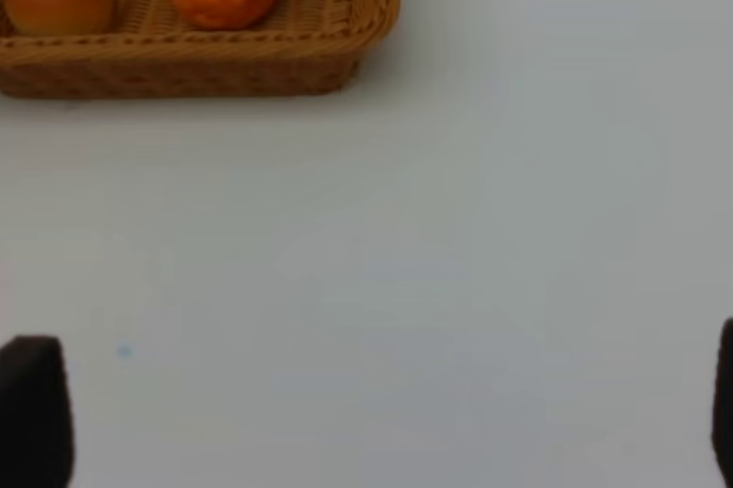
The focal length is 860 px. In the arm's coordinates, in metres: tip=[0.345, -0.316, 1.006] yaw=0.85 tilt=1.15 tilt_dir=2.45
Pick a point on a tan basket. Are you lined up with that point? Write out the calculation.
Tan basket: at (165, 68)
Going straight down, the gripper lands: below the picture
Offset right in the picture ≈ -0.122 m
Offset up in the picture ≈ 0.332 m
Picture right, in the arm's axes = (cos(yaw), sin(yaw)) = (cos(0.85), sin(0.85)) = (0.660, 0.751)
Picture up, in the arm's axes = (-sin(yaw), cos(yaw)) = (-0.751, 0.660)
Move = offset right · picture right + offset up · picture up = -0.122 · (0.660, 0.751) + 0.332 · (-0.751, 0.660) = (-0.330, 0.127) m
New position = tip + move = (0.345, -0.316) + (-0.330, 0.127) = (0.015, -0.189) m
Distance to move = √((-0.330)² + 0.127²) = 0.354 m
Lined up (within 0.02 m)? 0.354 ≥ 0.02, so no
